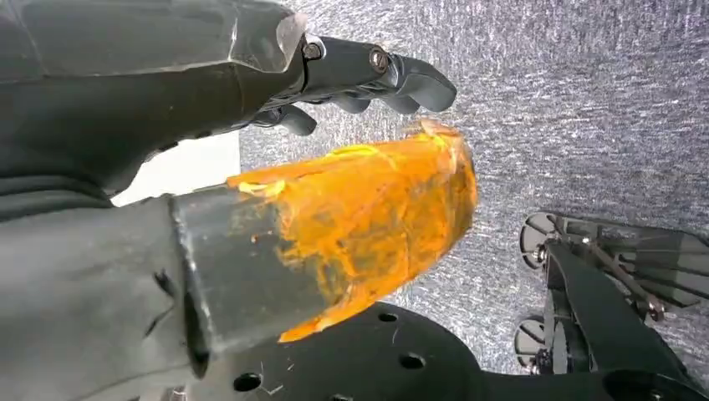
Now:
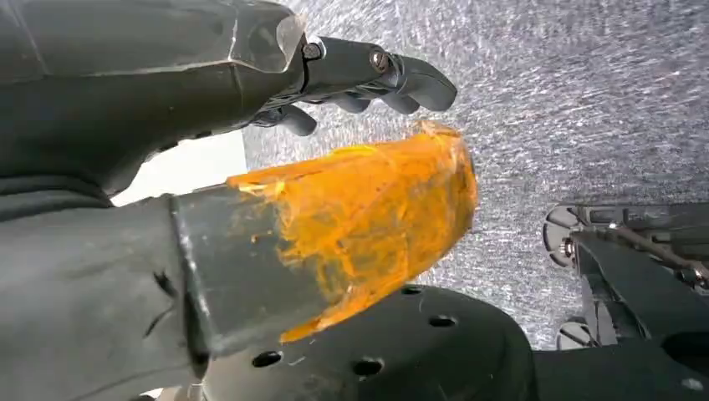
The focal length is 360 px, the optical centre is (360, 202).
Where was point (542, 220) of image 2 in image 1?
[521, 222]
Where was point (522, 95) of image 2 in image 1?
[524, 97]
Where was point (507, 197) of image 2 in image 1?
[493, 194]
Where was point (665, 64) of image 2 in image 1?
[667, 91]
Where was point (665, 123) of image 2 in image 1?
[655, 148]
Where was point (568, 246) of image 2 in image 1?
[542, 252]
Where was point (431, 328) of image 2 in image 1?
[401, 369]
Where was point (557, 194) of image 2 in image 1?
[540, 199]
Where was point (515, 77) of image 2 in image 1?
[520, 77]
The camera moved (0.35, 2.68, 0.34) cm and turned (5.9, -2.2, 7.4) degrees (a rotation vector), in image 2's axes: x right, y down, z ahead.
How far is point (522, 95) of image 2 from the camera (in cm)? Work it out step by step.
Same point in image 1: (524, 97)
Lens distortion: small
With the camera's turn undone = (524, 97) rotated by (-5.9, 2.2, -7.4) degrees = (524, 114)
Parallax in y = 114 − 95 = 19 px
Pixels from centre = 114 − 202 = -88 px
Depth = (focal length × move down − pixels from centre × move ahead) / parallax = (360 × 2.68 − (-88) × 0.34) / 19 = (964.8 − (-29.92)) / 19 = 994.72 / 19 = 52.4 cm
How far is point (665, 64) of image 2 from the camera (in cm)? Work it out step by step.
Same point in image 1: (667, 91)
Lens distortion: small
With the camera's turn undone = (667, 91) rotated by (-5.9, 2.2, -7.4) degrees = (666, 88)
Parallax in y = 88 − 64 = 24 px
Pixels from centre = 88 − 202 = -114 px
Depth = (focal length × move down − pixels from centre × move ahead) / parallax = (360 × 2.68 − (-114) × 0.34) / 24 = (964.8 − (-38.76)) / 24 = 1003.56 / 24 = 41.8 cm
